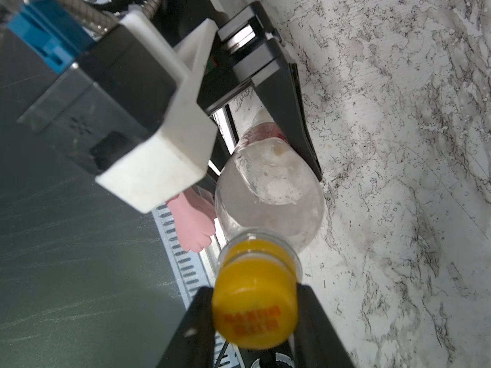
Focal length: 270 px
Judging by the image, how wide do you think the orange-yellow cap is in cm? Format: JSON -> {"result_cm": 2.5}
